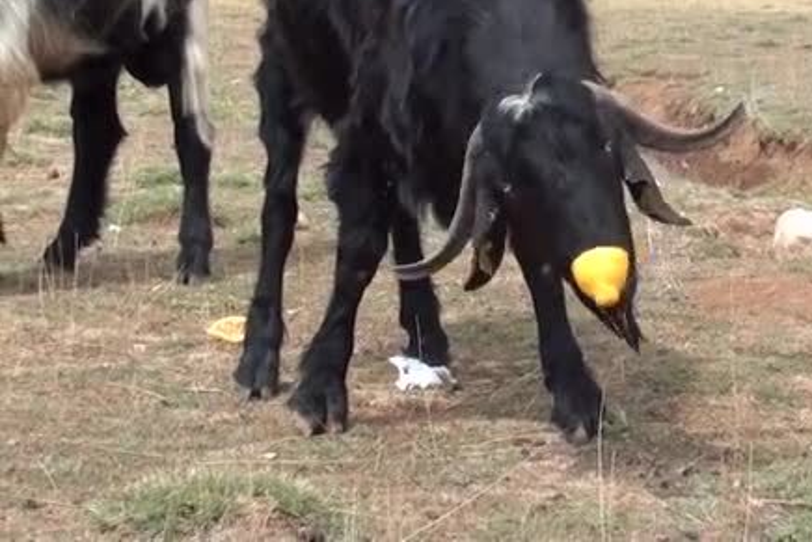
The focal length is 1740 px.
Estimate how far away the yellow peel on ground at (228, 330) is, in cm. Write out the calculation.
Edge pixels: (205, 329), (245, 329)
Real size ≈ 18.0 cm
Size in pixels = 245 - 205 = 40 px
Distance = focal length * real size / size in pixels = 1740 * 18.0 / 40 = 783.0 cm
